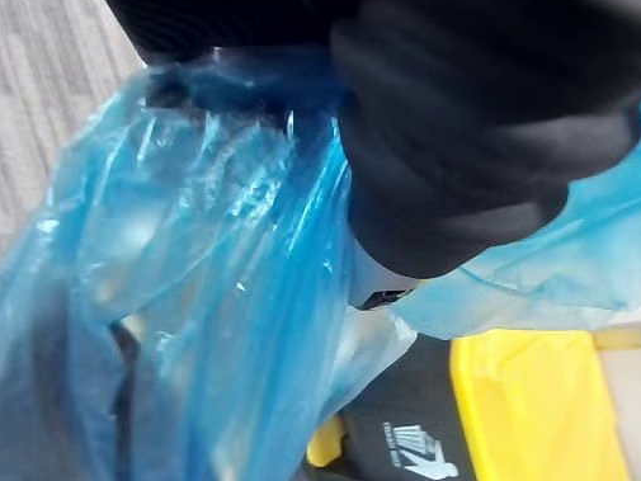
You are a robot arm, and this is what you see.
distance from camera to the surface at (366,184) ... 7.6 cm
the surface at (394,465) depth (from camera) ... 56.3 cm
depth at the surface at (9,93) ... 59.1 cm
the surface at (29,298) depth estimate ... 9.5 cm
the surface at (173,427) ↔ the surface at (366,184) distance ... 7.4 cm
